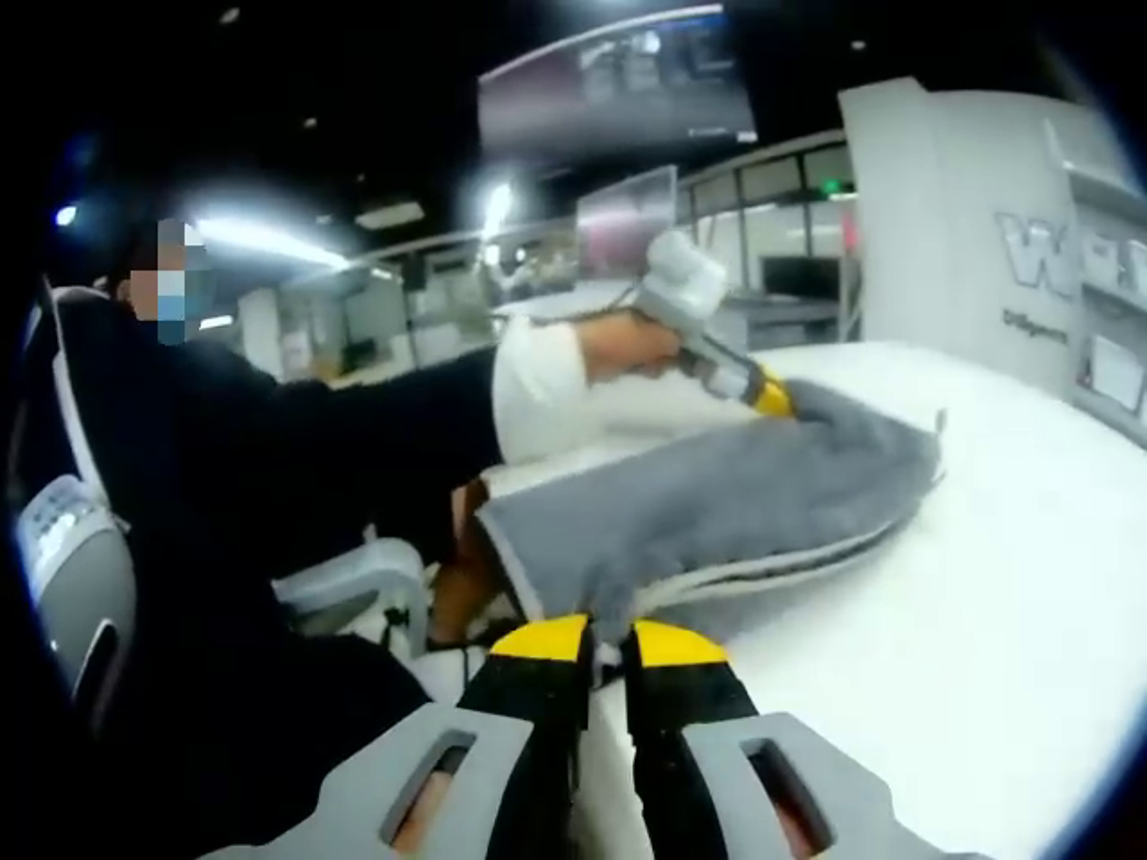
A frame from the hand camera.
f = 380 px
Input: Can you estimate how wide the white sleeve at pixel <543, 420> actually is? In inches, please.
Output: 3.4 inches
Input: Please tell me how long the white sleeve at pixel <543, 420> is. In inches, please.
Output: 5.1 inches
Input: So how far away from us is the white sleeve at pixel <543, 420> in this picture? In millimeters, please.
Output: 353 millimeters
